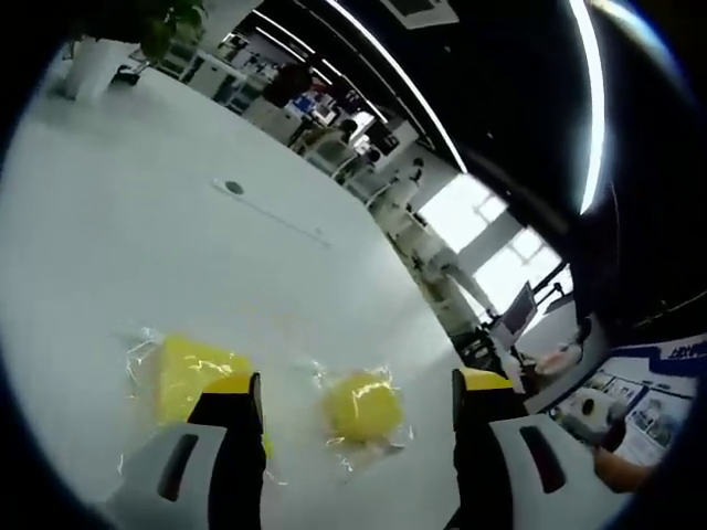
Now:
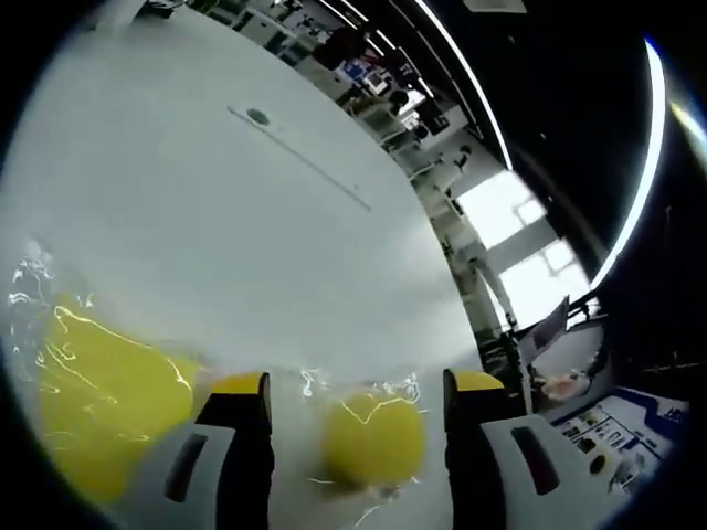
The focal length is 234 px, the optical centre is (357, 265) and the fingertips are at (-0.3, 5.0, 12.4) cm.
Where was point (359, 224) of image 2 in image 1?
[327, 262]
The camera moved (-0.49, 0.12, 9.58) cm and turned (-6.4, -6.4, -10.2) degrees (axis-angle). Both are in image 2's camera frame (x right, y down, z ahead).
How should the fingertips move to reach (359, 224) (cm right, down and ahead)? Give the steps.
Match in image 1: (327, 262)
Lens distortion: small
Without the rotation = (327, 262) rotated by (6.4, 6.4, 10.2) degrees = (356, 233)
Shift in y = 233 - 224 = 9 px, too small to triangulate
Estimated depth ≈ 34.7 cm
Right of the camera = (x - centre x) · depth / focal length = (359 - 357) · 34.7 / 234 = 0.3 cm
Down from the camera = (y - centre y) · depth / focal length = (224 - 265) · 34.7 / 234 = -6.1 cm
From the fingertips = (right, down, depth) - fingertips = (0.3, -6.1, 34.7) - (-0.3, 5.0, 12.4) = (0.6, -11.1, 22.3) cm
Between the fingers? no
